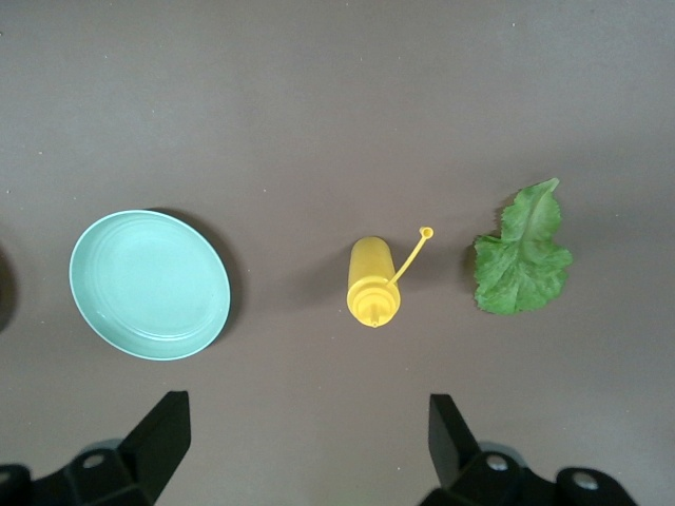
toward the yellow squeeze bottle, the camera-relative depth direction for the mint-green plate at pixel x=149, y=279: closer
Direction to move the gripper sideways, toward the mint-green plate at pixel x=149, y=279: left.
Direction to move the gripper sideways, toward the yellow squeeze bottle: right.
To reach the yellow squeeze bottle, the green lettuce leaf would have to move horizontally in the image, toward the left.
